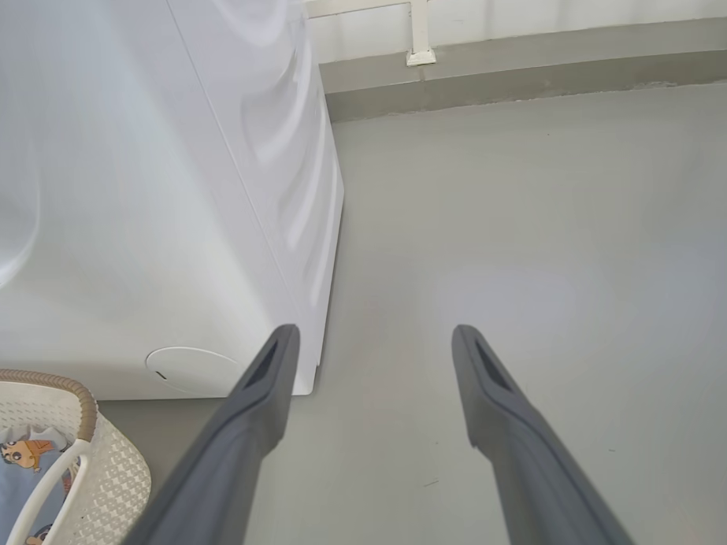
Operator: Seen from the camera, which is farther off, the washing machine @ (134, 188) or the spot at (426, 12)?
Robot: the spot at (426, 12)
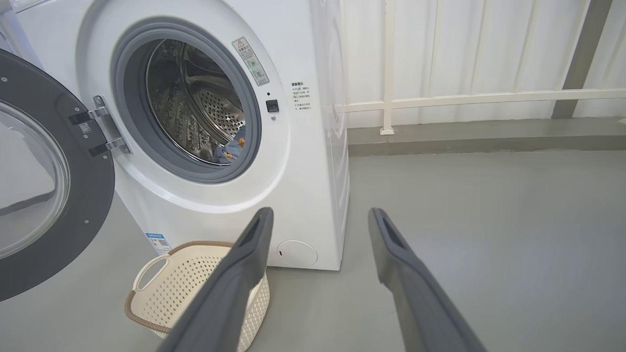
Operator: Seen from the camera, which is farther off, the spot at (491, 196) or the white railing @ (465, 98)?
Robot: the white railing @ (465, 98)
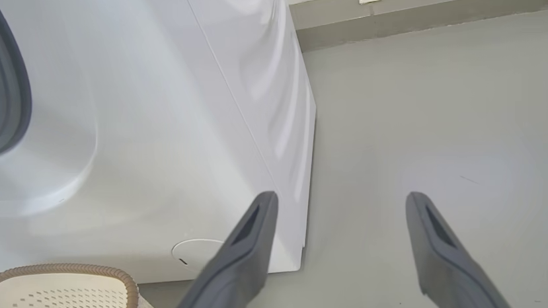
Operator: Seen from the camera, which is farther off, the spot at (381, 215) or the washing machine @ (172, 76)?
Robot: the spot at (381, 215)
